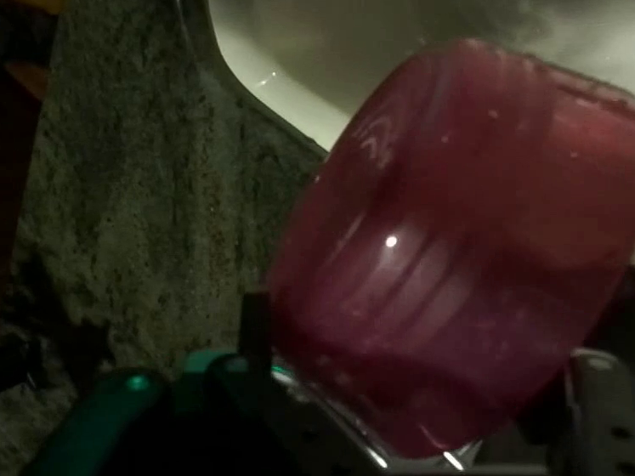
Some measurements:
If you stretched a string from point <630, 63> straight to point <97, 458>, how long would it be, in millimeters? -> The distance is about 442 mm.
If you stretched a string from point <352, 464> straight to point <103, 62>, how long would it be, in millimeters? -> The distance is about 366 mm.
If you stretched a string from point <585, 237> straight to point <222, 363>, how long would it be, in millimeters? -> The distance is about 72 mm.
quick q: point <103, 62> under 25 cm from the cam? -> nope
